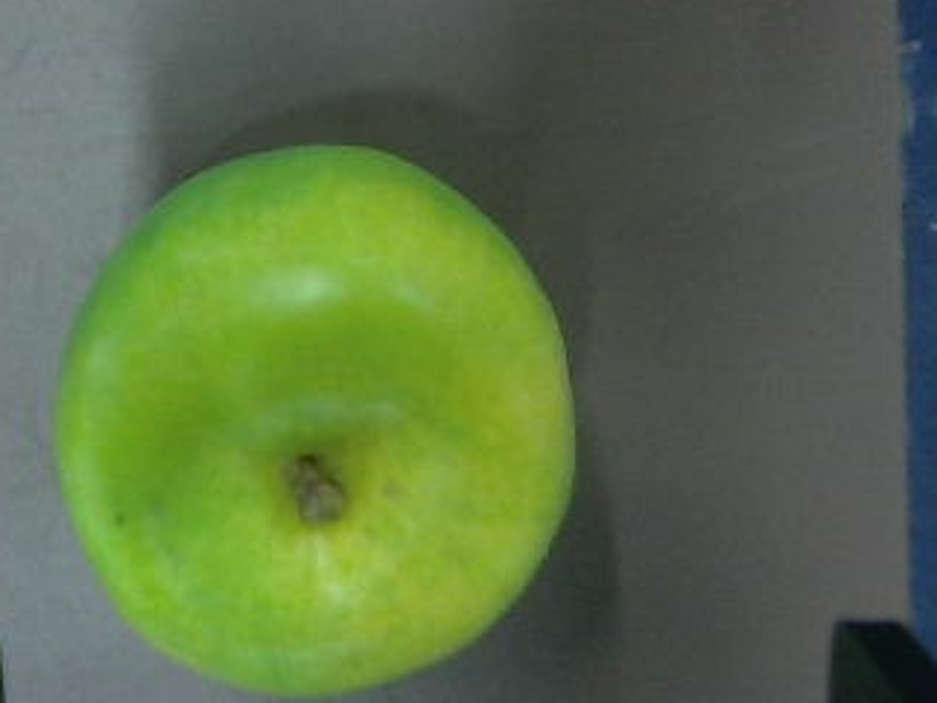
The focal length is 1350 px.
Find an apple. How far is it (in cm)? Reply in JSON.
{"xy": [316, 401], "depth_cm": 18.8}
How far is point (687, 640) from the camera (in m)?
0.26
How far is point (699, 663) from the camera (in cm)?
26.5
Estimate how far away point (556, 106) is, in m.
0.24
